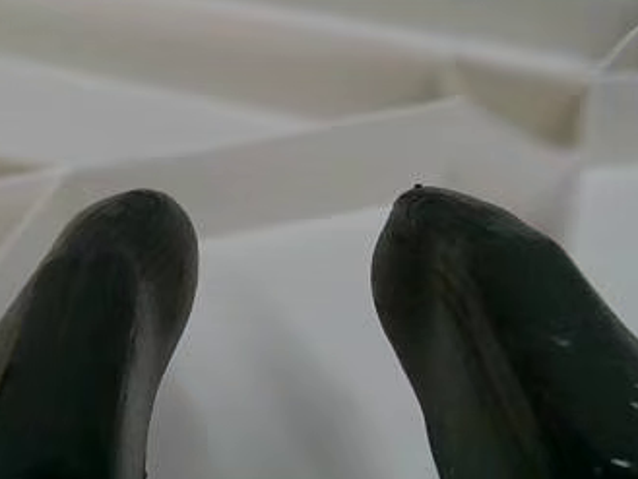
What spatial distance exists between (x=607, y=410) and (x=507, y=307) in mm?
12

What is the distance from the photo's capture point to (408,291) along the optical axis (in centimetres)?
9.1

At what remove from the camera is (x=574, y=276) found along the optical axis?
7.5 cm

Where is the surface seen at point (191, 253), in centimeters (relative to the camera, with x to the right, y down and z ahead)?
(-1.5, 0.2, 9.1)

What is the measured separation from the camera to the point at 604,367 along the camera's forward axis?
0.215 ft

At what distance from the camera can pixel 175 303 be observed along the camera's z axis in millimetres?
84

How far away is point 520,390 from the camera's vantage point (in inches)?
2.62

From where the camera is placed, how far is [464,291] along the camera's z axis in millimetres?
77

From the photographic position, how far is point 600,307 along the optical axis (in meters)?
0.072

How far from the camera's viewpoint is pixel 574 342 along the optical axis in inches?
2.64

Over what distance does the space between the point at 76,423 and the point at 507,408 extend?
0.035m

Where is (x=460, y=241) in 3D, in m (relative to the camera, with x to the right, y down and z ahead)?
(0.014, 0.000, 0.081)
